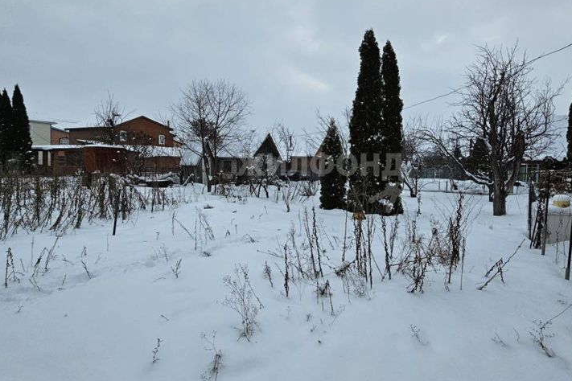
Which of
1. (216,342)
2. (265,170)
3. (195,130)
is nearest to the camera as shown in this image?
(216,342)

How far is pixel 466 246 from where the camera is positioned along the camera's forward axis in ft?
17.3

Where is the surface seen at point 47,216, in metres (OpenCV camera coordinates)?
(-4.07, 0.44, 5.98)

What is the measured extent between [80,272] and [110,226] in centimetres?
259

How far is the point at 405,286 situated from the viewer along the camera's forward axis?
3.42 meters

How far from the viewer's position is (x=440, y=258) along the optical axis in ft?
12.8

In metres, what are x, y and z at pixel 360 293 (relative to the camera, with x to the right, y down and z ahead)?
(0.78, 1.06, 3.21)

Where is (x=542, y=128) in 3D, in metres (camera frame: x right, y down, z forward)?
(9.26, -2.24, 10.40)

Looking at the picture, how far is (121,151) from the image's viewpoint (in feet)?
44.6

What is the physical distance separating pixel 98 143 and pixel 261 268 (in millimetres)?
22407

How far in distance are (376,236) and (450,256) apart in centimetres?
207

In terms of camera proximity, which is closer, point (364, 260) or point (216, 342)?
point (216, 342)

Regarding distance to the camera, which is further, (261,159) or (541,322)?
(261,159)

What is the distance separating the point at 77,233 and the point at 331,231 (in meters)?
4.42

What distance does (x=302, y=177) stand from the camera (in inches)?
993

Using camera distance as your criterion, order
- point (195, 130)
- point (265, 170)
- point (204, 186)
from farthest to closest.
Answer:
point (195, 130)
point (204, 186)
point (265, 170)

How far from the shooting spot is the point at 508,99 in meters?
8.99

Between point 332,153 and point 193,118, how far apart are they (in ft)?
40.6

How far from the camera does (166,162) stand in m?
24.3

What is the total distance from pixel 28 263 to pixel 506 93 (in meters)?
11.6

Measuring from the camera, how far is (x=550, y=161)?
49.9 ft

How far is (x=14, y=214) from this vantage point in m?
5.78

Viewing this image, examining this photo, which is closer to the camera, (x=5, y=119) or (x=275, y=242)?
(x=275, y=242)
